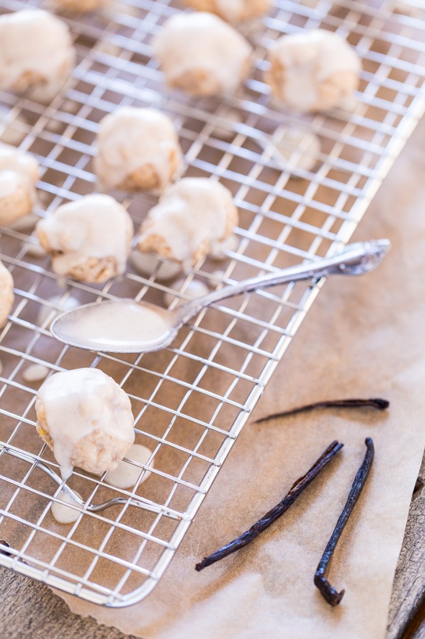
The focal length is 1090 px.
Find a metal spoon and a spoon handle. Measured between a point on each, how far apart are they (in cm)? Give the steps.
Metal spoon: pixel (165, 324), depth ≈ 45.8 cm
Spoon handle: pixel (306, 270), depth ≈ 46.7 cm
Offset across the image ≈ 6.4 cm
Depth offset = 46.7 − 45.8 = 0.9 cm
Distance = √(offset across the image² + depth offset²) = √(6.4² + 0.9²) = 6.5 cm
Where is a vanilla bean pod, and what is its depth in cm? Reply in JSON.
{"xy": [341, 526], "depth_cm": 42.9}
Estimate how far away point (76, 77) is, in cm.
55.2
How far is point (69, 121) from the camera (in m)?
0.531
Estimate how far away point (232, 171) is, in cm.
53.4
